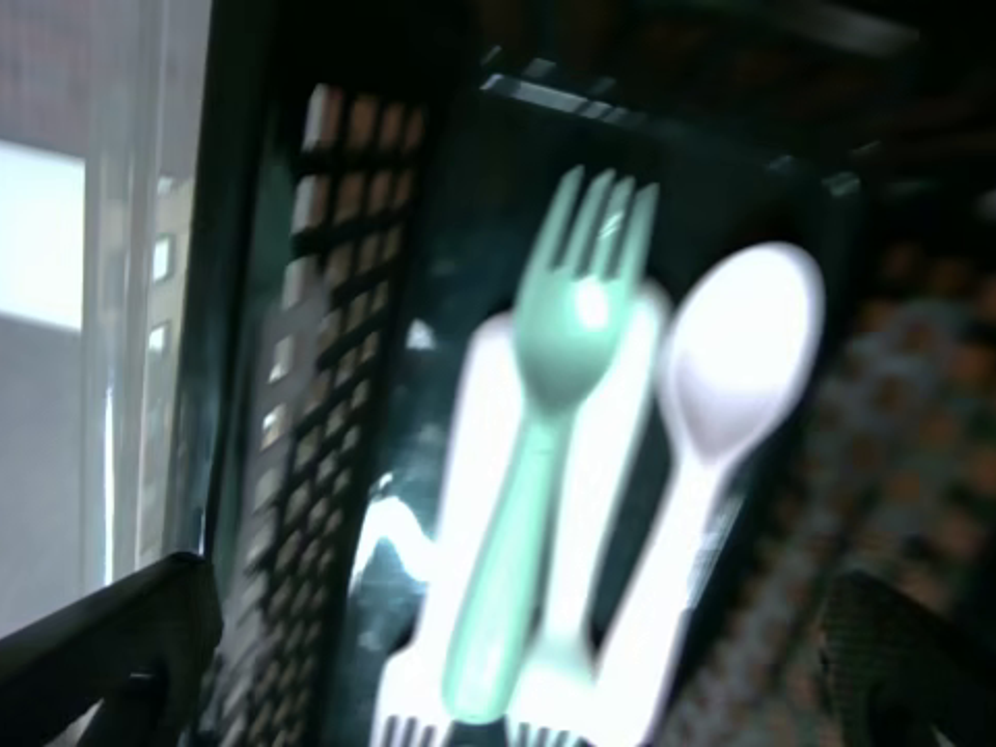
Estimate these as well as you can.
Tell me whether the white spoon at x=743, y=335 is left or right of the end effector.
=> right
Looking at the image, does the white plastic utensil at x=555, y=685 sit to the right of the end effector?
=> Yep.
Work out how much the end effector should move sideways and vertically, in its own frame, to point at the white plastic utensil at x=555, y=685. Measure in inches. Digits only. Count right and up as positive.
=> [0.4, -3.6]
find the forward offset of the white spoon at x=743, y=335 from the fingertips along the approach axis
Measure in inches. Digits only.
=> 2.8
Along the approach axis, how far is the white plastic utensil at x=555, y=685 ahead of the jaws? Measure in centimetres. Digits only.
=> 6.7
